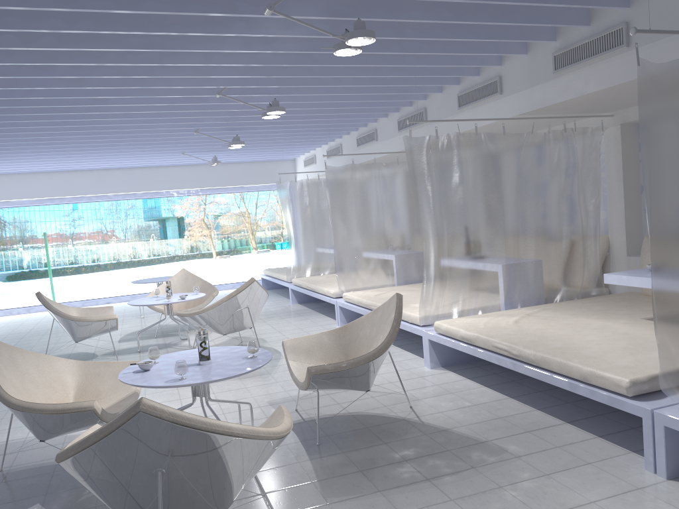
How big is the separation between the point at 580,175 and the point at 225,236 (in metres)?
9.15

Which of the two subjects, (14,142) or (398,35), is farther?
(14,142)

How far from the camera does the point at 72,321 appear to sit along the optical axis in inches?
227

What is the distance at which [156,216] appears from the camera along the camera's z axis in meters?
12.6

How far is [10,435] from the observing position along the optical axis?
3.92m

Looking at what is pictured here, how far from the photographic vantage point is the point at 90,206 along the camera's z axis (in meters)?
12.2

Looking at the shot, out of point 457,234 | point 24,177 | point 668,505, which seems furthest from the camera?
point 24,177

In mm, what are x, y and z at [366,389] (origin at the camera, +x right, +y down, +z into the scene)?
(161, 810, 3528)

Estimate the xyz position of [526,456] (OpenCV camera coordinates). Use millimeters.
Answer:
(940, 1017, 2951)

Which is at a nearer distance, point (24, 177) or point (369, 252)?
point (369, 252)

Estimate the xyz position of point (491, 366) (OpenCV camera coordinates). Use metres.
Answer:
(1.20, 0.88, 4.62)

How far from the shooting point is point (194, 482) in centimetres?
207

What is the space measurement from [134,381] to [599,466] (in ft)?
7.56

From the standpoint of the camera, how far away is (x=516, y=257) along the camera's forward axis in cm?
505

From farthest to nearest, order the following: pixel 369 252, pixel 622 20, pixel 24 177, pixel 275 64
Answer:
pixel 24 177 → pixel 369 252 → pixel 275 64 → pixel 622 20

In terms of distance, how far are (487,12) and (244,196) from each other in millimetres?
9882

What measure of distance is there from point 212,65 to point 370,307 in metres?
2.76

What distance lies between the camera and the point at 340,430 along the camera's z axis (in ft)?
11.6

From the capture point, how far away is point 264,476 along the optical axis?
298 cm

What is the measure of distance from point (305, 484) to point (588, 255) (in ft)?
11.9

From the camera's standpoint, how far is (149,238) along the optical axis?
1257cm

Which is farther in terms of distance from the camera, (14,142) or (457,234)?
(14,142)

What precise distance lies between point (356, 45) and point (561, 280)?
297 cm
